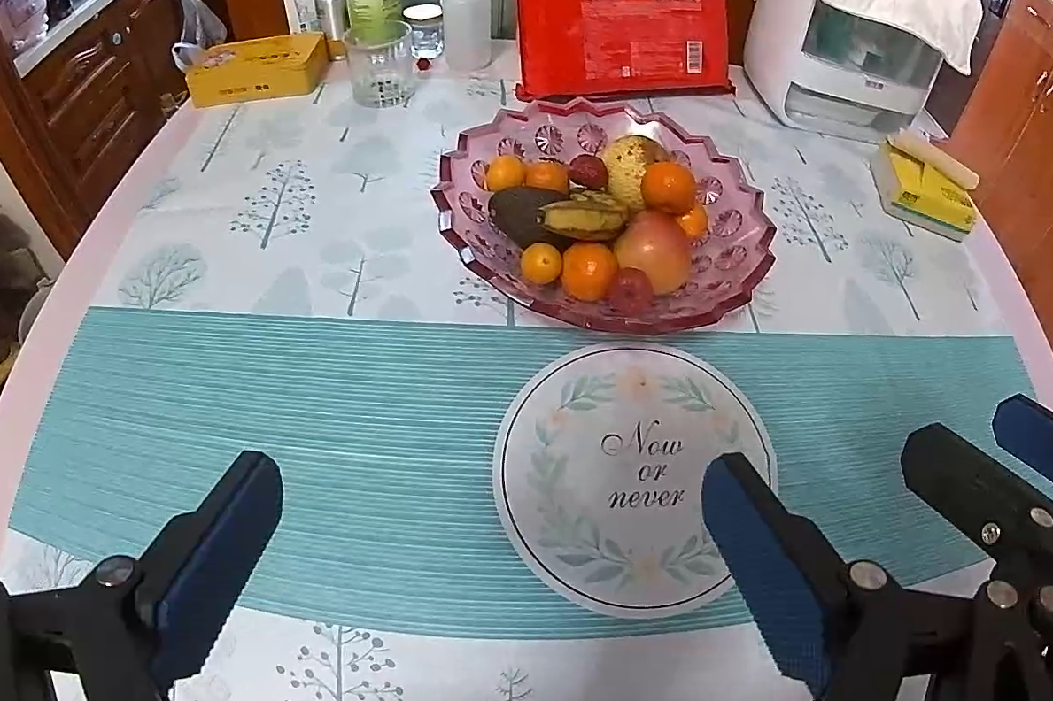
Suppose the planner mirrors the frame horizontally. Which side, right or left, holds the yellow tin seen at (259,68)? -> right
Seen from the camera, does reaching the yellow tissue pack from its right put the hand between the dark avocado and the yellow tissue pack? -> no
To tow the red packet seen at (621,31) farther from the yellow tissue pack, which way should the robot drag it, right or left? -> left
